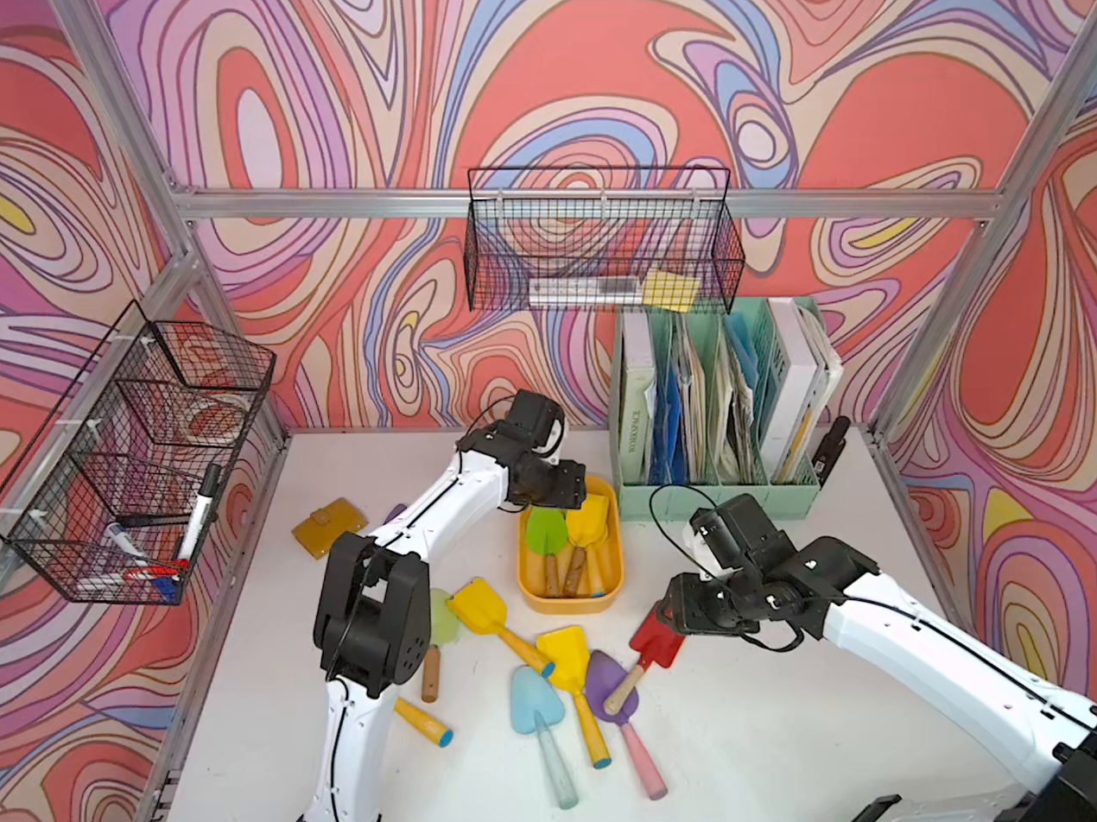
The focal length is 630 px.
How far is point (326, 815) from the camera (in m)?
0.632
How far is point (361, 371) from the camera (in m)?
1.165
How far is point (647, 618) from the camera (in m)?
0.960
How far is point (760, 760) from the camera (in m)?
0.851
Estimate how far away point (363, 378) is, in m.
1.179
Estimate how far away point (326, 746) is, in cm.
61.9
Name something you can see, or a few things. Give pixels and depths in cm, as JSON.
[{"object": "black stapler", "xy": [833, 444], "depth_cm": 117.1}, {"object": "white book in organizer", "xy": [805, 395], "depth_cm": 98.5}]
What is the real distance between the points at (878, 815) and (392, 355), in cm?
98.5
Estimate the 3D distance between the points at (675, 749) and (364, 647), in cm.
48.7
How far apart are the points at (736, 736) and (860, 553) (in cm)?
41.2
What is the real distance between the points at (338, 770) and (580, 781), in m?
0.339
